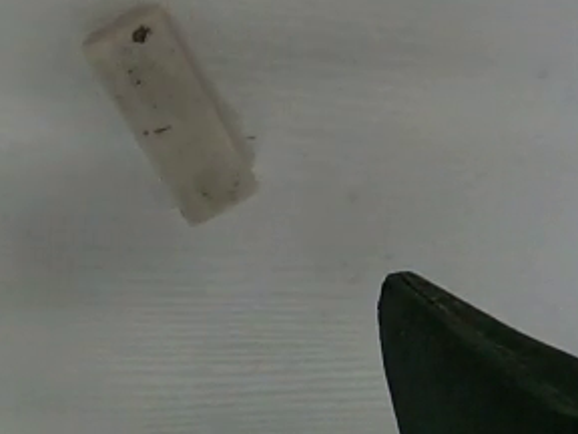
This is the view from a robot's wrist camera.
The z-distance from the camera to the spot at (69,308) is 21.2 centimeters.
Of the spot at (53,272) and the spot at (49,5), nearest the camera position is the spot at (49,5).
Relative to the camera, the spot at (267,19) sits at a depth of 18.9 centimeters.
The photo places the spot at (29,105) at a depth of 18.1 centimeters.
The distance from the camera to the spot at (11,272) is 20.1 centimeters.
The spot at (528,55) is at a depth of 21.4 centimeters.
